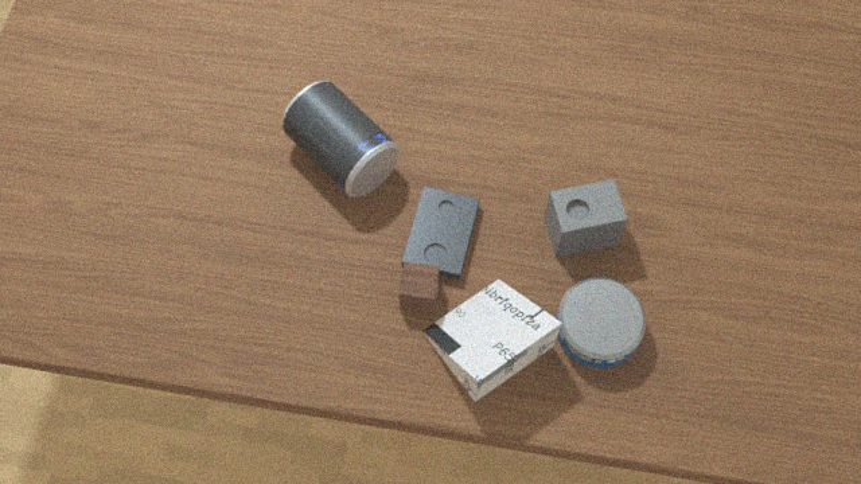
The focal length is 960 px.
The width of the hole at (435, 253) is 2.3 centimetres.
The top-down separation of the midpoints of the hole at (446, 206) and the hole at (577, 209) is 13.2 centimetres.
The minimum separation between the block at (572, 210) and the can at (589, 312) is 4.1 centimetres.
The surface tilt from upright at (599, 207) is 90°.
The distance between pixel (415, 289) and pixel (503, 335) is 10.0 centimetres.
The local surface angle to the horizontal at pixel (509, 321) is 38°.
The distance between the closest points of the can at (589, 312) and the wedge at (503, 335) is 0.6 centimetres.
